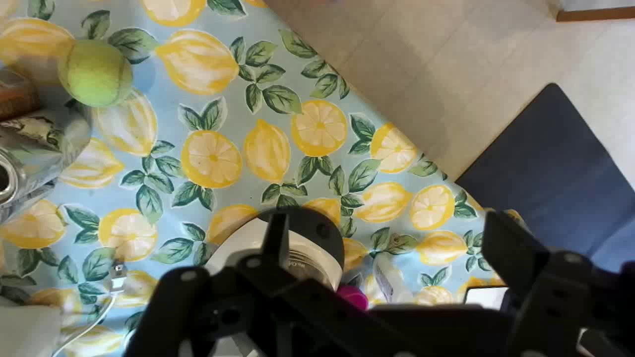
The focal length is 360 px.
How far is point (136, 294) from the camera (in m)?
0.514
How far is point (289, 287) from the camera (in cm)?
9.5
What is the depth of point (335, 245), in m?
0.548
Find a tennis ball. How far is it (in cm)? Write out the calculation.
Location: (93, 67)
Edges: (73, 97), (119, 51)
Span in the image = √((119 - 73)² + (97 - 51)²) = 65 px
Real span ≈ 6.4 cm
Depth = focal length × real span / span in the image = 360 × 6.4 / 65 = 35.4 cm
